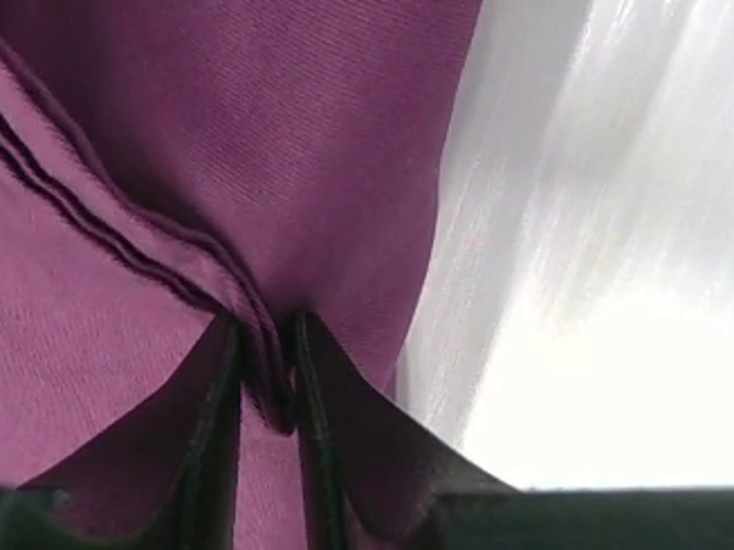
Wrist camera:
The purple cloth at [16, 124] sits 13.6cm from the camera.
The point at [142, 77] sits 13.7cm from the camera.
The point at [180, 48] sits 13.2cm from the camera.
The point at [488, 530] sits 3.5cm from the camera.
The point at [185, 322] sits 15.0cm from the camera.
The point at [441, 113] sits 14.2cm from the camera.
